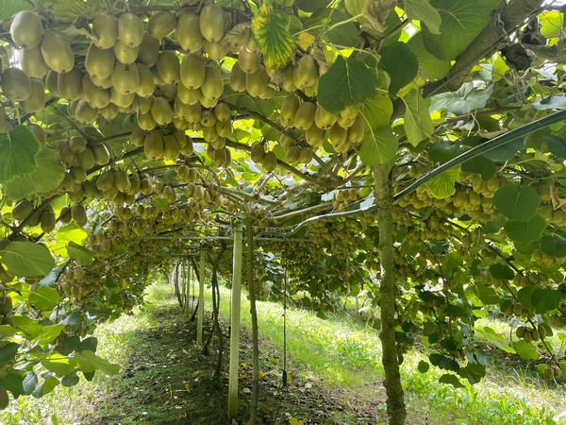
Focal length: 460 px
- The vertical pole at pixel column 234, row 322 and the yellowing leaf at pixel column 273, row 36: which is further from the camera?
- the vertical pole
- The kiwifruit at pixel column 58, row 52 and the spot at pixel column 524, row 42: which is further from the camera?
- the spot at pixel column 524, row 42
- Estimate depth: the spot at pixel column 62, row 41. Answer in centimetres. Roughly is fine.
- 83 centimetres
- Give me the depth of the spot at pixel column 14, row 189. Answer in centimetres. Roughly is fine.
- 116 centimetres
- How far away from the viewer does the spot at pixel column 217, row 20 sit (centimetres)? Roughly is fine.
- 80 centimetres
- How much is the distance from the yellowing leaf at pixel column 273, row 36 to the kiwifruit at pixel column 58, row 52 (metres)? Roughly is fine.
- 0.39 metres
